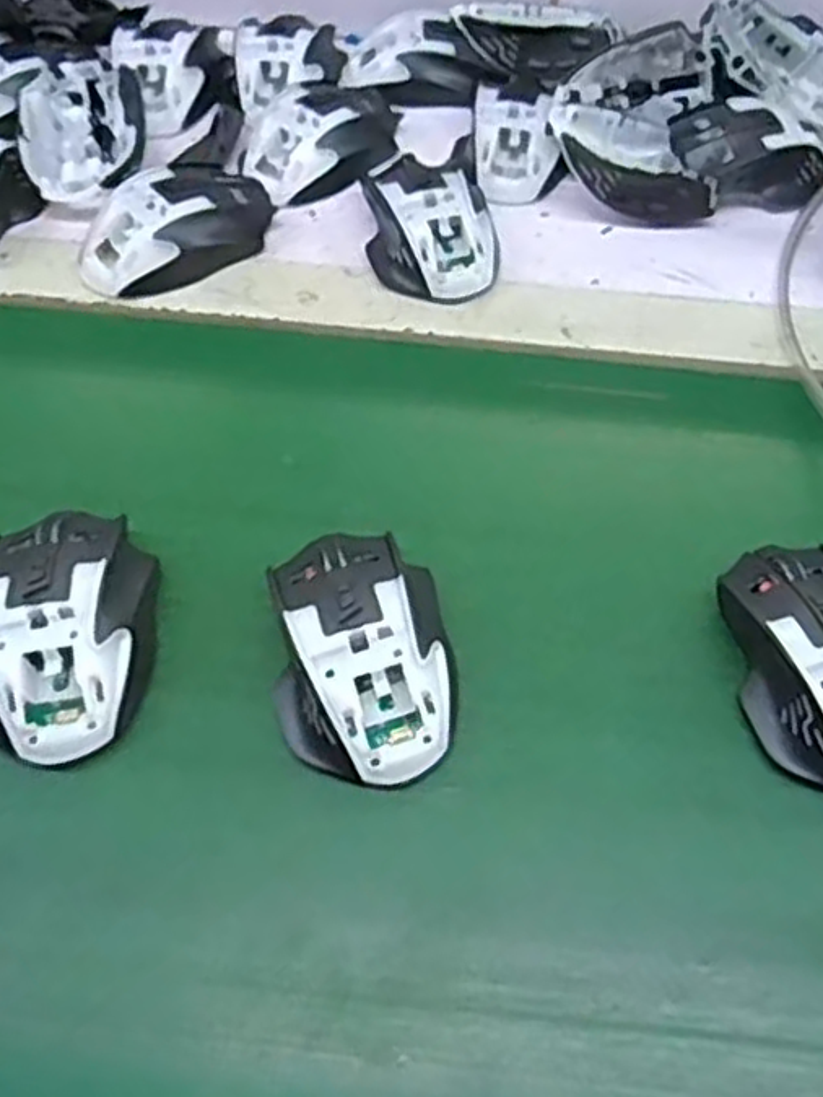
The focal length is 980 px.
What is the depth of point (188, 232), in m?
0.553
